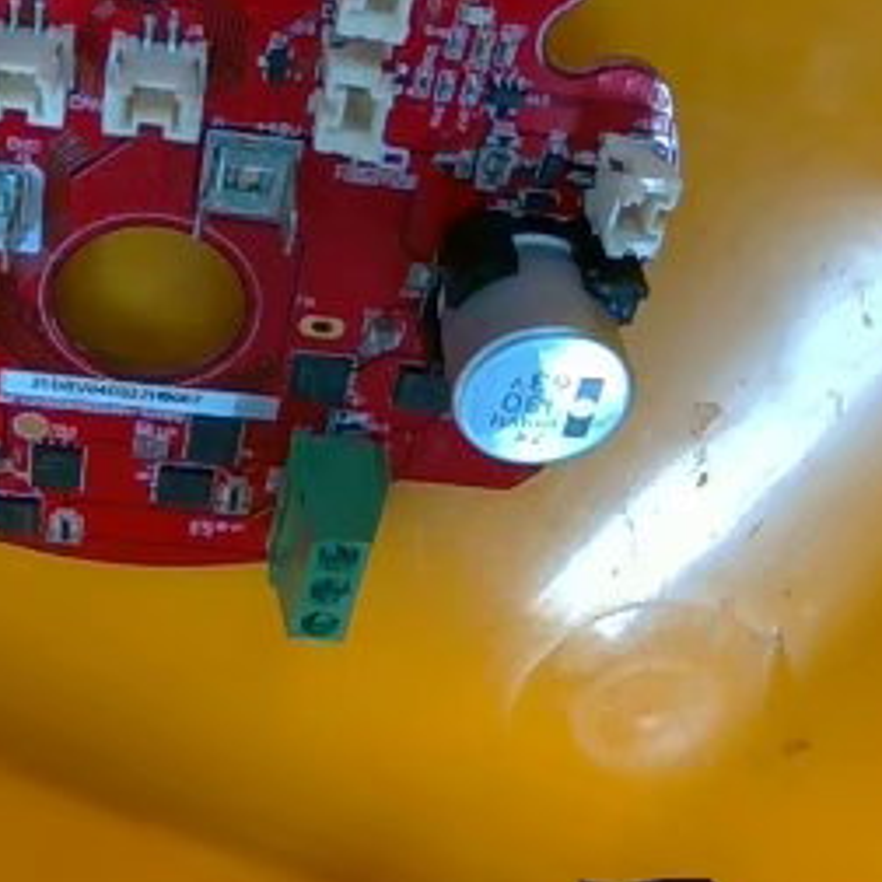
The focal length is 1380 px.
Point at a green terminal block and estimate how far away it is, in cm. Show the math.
Location: (330, 509)
Edge pixels: (303, 639), (346, 434)
Size in pixels = √((346 − 303)² + (639 − 434)²) = 209 px
Real size ≈ 2.1 cm
Distance from the camera = focal length × real size / size in pixels = 1380 × 2.1 / 209 = 13.9 cm
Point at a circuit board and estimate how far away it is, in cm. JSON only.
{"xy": [1, 12], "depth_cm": 11.4}
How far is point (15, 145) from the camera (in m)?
0.122
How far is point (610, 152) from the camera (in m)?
0.121
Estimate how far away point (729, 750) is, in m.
0.176
